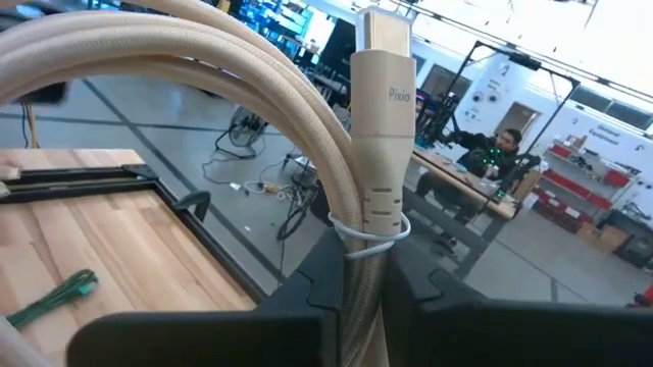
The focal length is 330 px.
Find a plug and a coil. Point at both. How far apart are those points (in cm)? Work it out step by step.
Plug: pixel (380, 122), depth ≈ 9.2 cm
Coil: pixel (216, 45), depth ≈ 8.4 cm
Gap across the image ≈ 4.7 cm
Depth gap = 9.2 − 8.4 = 0.8 cm
Straight-line distance = √(gap across the image² + depth gap²) = √(4.7² + 0.8²) = 4.8 cm
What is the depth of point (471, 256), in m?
2.617
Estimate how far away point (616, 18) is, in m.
4.061
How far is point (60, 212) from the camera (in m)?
0.599
